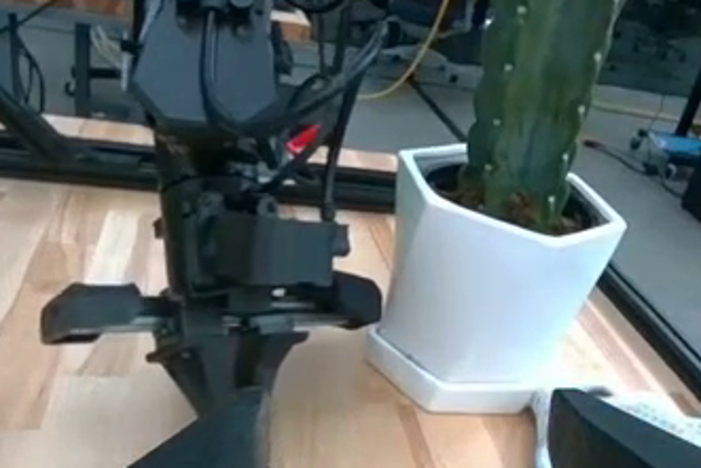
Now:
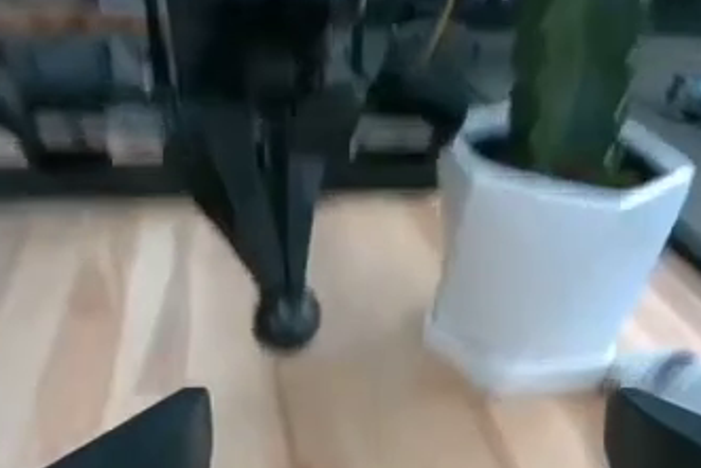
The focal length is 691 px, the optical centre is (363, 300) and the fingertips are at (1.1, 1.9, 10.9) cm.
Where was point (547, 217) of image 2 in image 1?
[491, 247]
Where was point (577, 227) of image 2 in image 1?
[516, 260]
